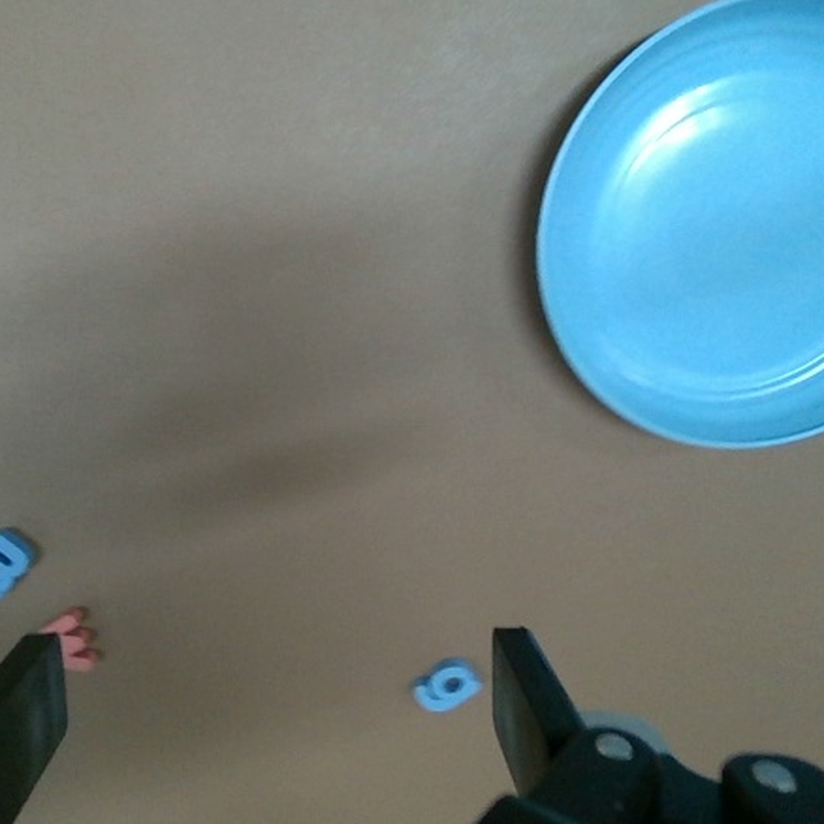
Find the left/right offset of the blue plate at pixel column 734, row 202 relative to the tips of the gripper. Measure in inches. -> right: 7.7 inches
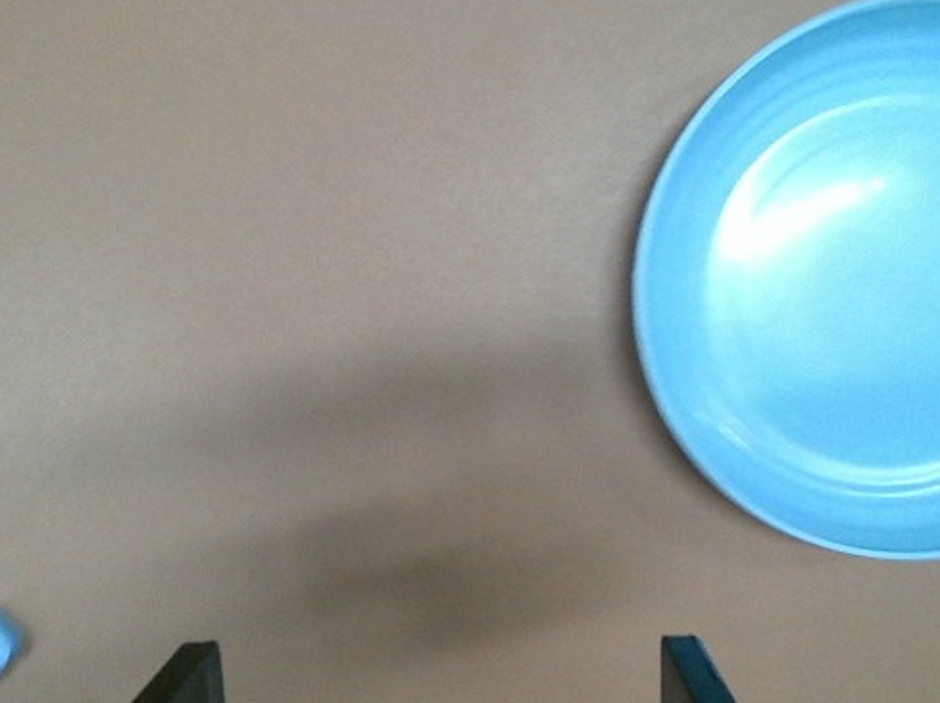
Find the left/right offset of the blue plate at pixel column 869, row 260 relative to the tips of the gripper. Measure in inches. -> right: 6.0 inches
